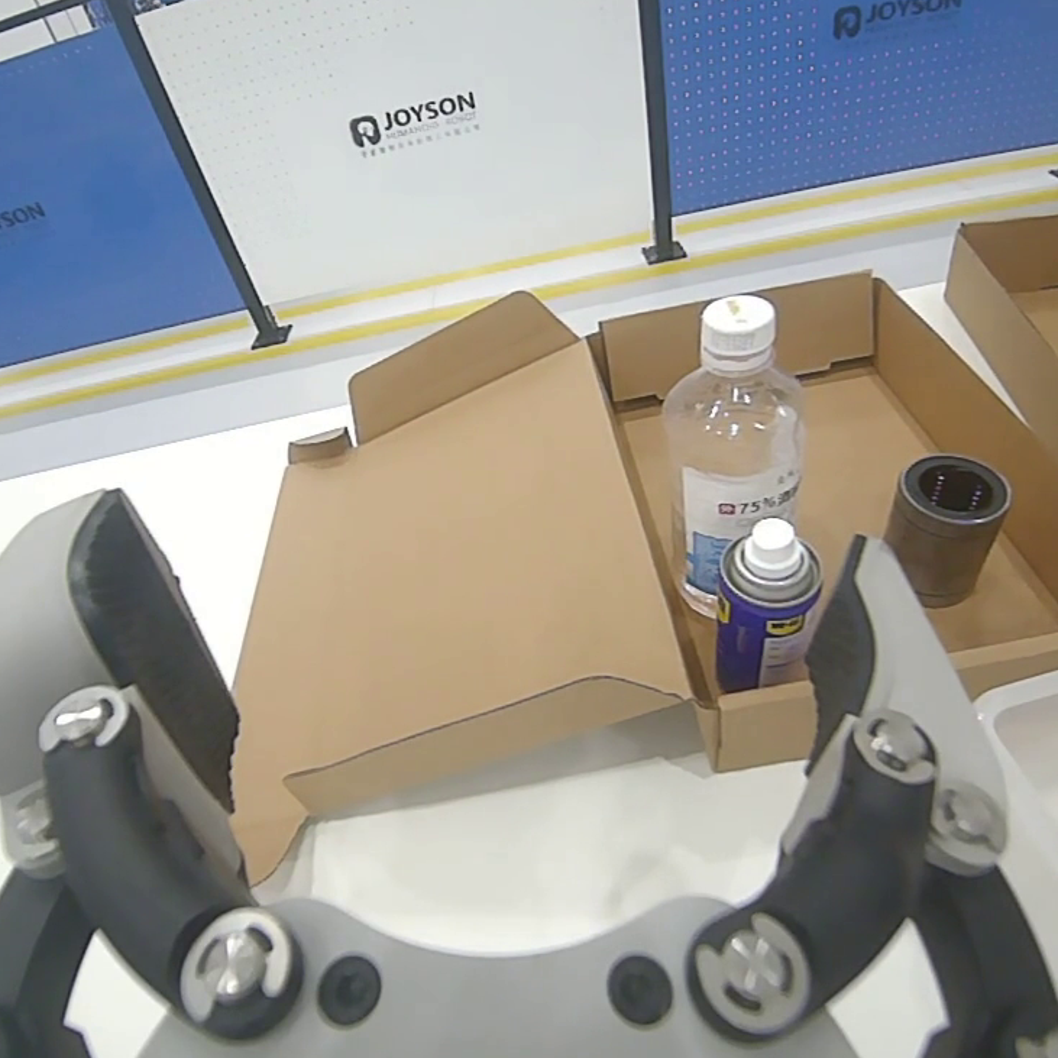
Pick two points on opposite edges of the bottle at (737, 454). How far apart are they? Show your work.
Physical size: about 5.9 cm
Endpoints: (672, 459), (802, 450)
Size in pixels = sqrt((802 - 672)^2 + (459 - 450)^2) = 130 px
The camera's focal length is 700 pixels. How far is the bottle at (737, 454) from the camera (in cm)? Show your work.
Depth = focal length * physical size / size in pixels = 700 * 5.9 / 130 = 31.8 cm
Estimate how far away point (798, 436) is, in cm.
31.8
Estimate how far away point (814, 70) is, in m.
2.080
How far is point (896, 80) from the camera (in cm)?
209.8
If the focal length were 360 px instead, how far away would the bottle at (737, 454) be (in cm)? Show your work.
Depth = focal length * physical size / size in pixels = 360 * 5.9 / 130 = 16.3 cm
